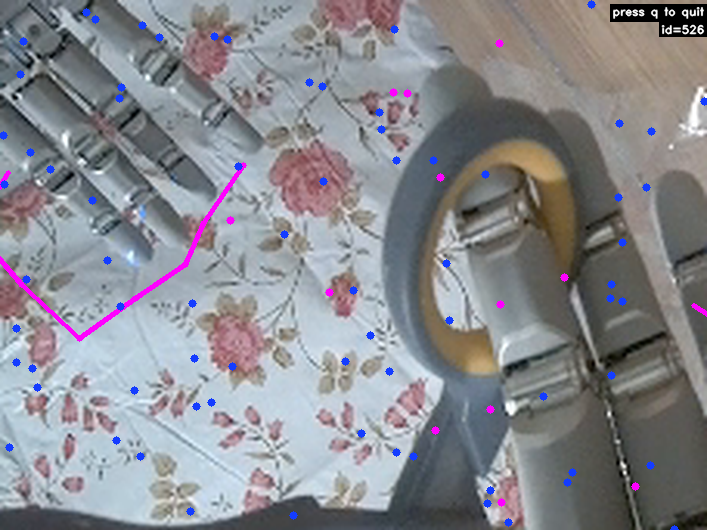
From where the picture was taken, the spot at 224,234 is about 84 cm away.
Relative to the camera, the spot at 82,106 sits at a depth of 42 cm.
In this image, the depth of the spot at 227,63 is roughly 90 cm.
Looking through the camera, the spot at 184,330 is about 82 cm away.
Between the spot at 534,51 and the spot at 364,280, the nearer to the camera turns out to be the spot at 534,51.
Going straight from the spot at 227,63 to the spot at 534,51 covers 48 cm.
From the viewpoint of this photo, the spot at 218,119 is 43 cm away.
